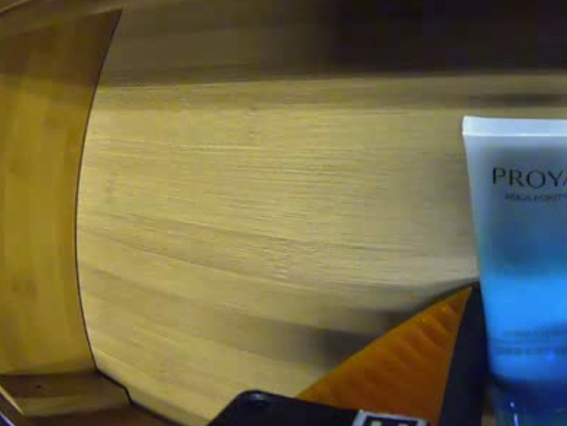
Query: Under 30 cm from the camera, the open wooden drawer at x=262, y=225?
[A] No [B] Yes
Result: [B]
Query: Does the point at x=191, y=291 fall at a range of less than 34 cm from the camera?
[A] No [B] Yes
Result: [B]
Query: Work out how far the point at x=386, y=152 is from the camera's viewpoint.
[A] 10 cm [B] 17 cm
Result: [B]
Query: What depth does the camera see the point at x=245, y=273 at?
[A] 20 cm [B] 35 cm
Result: [A]
Query: What's the straight distance from the point at x=152, y=132 over to the open wooden drawer at x=262, y=225?
[A] 8 cm [B] 4 cm
Result: [A]
